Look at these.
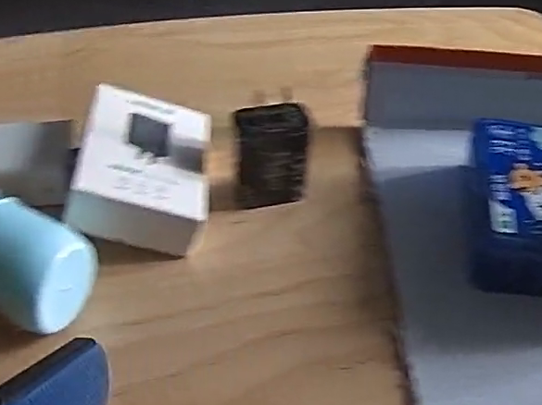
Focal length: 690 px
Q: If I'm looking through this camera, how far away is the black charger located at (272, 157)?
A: ~31 cm
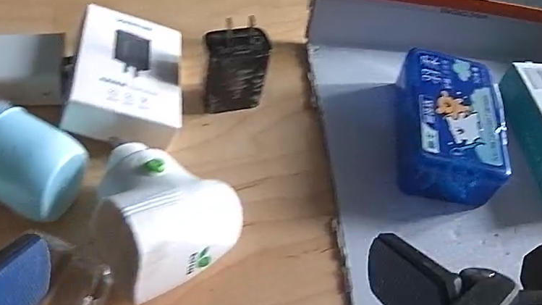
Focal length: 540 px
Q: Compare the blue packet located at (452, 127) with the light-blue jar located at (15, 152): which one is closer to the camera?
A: the light-blue jar
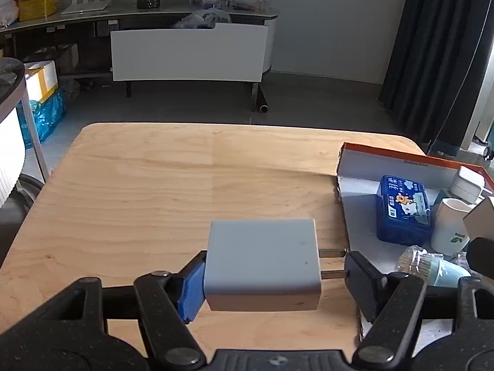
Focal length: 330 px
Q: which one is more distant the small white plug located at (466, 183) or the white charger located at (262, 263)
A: the small white plug
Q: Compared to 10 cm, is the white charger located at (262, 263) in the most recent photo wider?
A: nope
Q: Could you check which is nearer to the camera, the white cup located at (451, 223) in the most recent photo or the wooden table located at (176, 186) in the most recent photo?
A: the white cup
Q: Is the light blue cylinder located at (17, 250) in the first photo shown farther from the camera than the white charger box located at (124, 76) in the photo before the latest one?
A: nope
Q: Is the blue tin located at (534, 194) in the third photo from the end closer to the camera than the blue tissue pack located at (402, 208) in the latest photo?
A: yep
